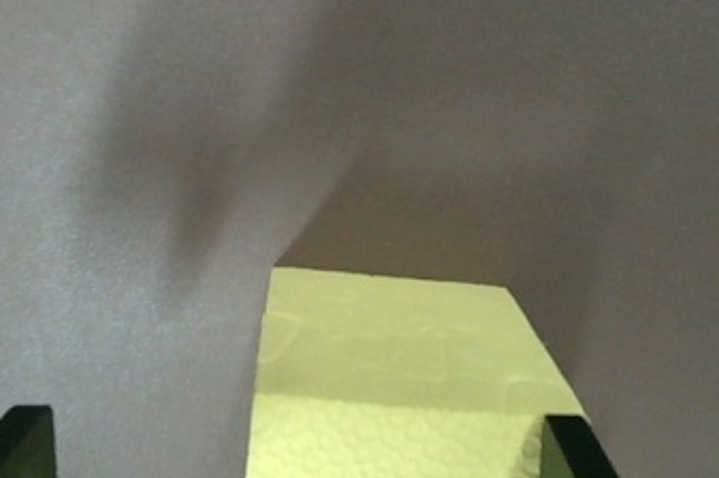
the yellow block at (408, 391) alignment move from the gripper axis: right: 0.8 inches; up: 0.7 inches
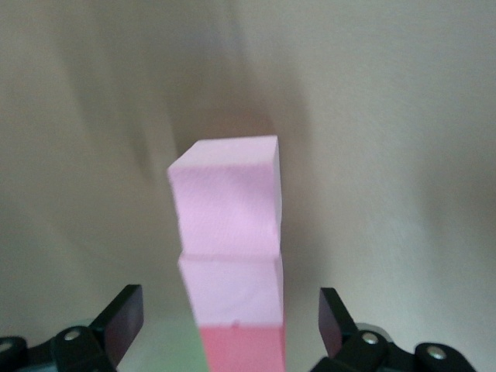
the pink block at (240, 349) alignment move from the gripper axis: right: 0.1 inches; down: 2.3 inches
